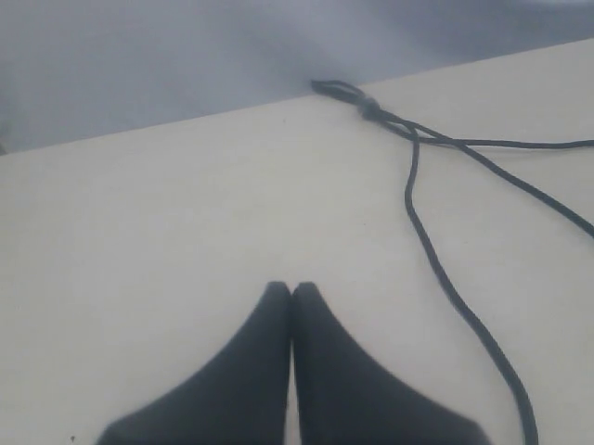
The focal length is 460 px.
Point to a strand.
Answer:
(436, 269)

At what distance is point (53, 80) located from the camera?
0.617 meters

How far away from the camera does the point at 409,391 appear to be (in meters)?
0.067

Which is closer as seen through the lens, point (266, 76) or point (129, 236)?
point (129, 236)

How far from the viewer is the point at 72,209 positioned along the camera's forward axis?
0.504m

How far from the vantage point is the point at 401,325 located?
1.064 ft

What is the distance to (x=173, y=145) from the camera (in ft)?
1.993

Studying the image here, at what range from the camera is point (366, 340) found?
31.6 centimetres

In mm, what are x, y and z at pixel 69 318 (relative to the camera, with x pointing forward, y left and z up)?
(371, 182, -94)

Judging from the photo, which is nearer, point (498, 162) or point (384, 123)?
point (498, 162)

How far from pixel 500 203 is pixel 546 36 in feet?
1.432

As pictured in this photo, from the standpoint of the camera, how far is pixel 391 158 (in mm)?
520

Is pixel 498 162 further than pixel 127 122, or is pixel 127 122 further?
pixel 127 122

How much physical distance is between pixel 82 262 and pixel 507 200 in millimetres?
401

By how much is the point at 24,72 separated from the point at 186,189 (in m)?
0.296

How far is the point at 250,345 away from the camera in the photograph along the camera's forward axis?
0.274 ft

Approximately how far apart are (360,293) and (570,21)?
0.621m

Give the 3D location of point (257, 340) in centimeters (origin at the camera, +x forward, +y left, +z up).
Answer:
(8.5, 0.7, -2.6)
